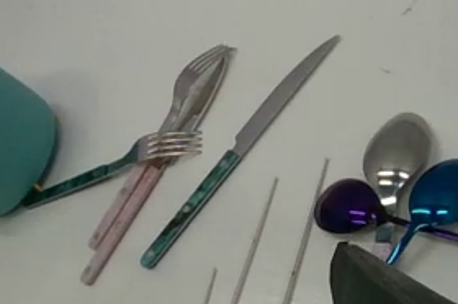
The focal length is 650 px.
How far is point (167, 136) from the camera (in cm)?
55.5
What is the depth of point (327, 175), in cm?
44.5
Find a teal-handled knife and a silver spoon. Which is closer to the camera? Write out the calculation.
Teal-handled knife: pixel (234, 156), depth ≈ 49.9 cm
Silver spoon: pixel (398, 149), depth ≈ 40.1 cm
Depths: 40.1 < 49.9
Answer: silver spoon
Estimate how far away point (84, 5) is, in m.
0.75
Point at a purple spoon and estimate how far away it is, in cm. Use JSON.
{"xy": [422, 229], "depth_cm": 37.6}
